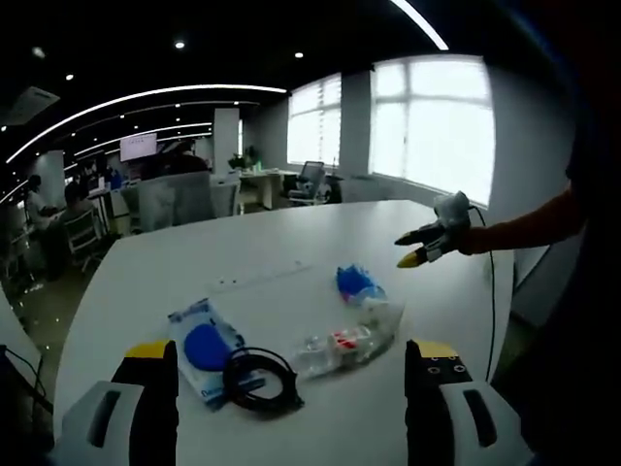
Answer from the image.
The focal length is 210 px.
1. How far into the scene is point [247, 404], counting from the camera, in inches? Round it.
9 inches.
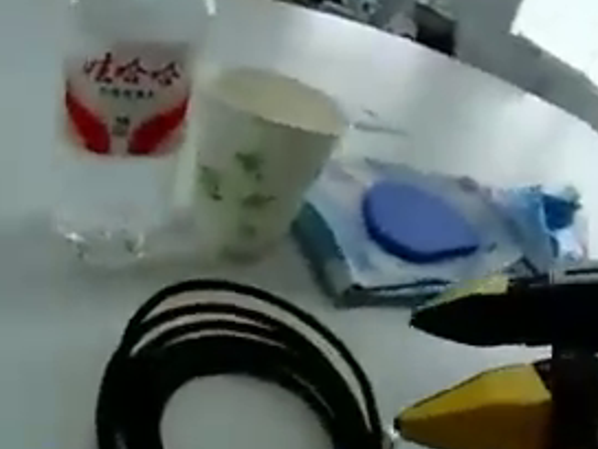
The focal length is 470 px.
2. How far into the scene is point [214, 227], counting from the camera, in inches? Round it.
10 inches.
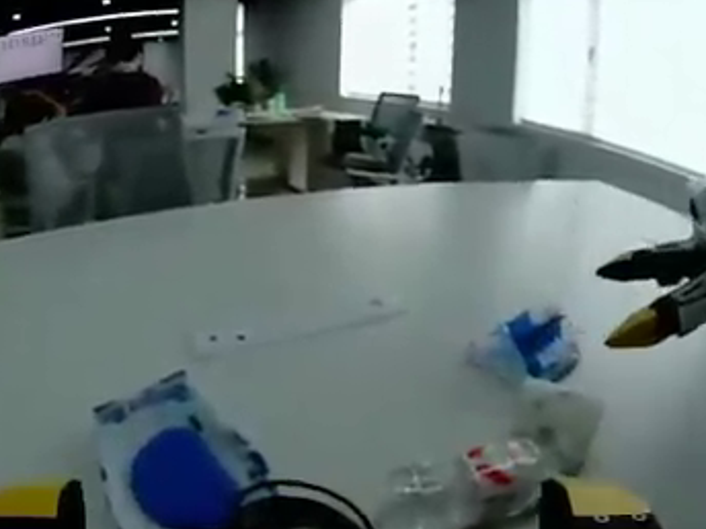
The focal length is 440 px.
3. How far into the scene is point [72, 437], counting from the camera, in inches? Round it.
13 inches.
